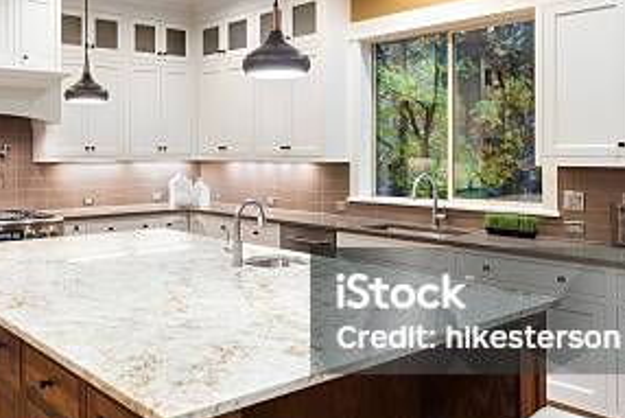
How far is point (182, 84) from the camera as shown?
6.20 metres

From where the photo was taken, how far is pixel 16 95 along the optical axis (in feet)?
16.0

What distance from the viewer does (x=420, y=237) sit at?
436 cm

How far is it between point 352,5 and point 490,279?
7.90ft

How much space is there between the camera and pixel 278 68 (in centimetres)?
252

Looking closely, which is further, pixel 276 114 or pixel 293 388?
pixel 276 114

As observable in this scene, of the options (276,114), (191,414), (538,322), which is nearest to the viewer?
(191,414)

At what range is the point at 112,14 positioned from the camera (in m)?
5.62

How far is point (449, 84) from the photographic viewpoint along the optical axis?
4919 millimetres

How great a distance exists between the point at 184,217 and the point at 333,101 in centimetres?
189

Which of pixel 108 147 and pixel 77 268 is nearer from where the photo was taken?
pixel 77 268

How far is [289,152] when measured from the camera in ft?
17.8

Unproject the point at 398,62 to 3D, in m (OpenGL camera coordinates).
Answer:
(0.64, 1.15, -5.20)

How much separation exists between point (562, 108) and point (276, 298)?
2336 millimetres

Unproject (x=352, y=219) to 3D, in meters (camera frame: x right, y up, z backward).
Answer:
(0.28, -0.07, -5.09)

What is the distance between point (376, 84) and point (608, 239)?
204 cm

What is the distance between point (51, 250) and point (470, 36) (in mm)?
3231

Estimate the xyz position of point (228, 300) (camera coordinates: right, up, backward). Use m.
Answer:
(-0.30, -0.32, -2.28)

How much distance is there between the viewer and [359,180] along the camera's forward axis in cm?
532

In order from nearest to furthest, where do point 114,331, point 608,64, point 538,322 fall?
1. point 114,331
2. point 538,322
3. point 608,64

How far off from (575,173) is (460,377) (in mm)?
2110

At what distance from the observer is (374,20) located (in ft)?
16.5

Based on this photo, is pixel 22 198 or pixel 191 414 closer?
pixel 191 414
